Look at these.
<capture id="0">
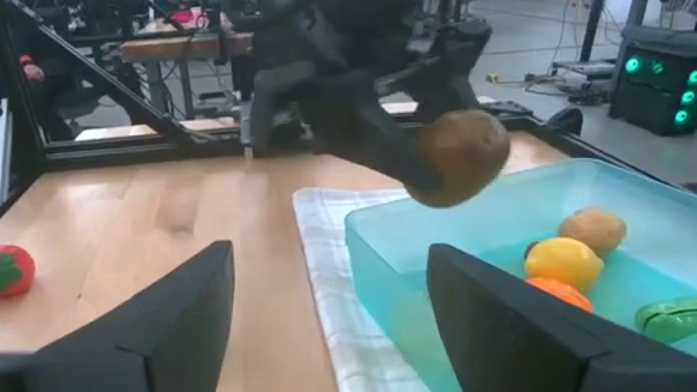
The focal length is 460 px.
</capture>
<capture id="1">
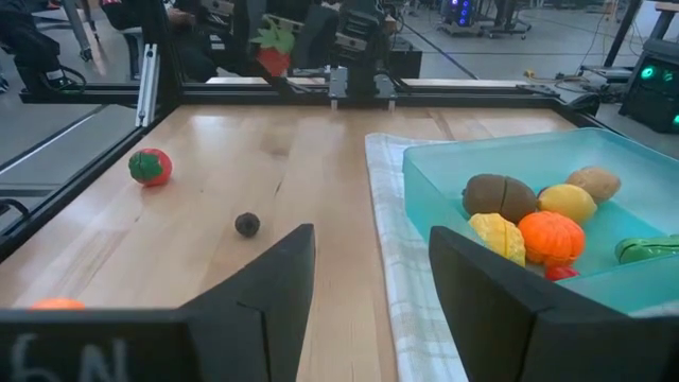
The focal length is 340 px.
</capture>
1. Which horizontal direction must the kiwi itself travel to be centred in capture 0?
left
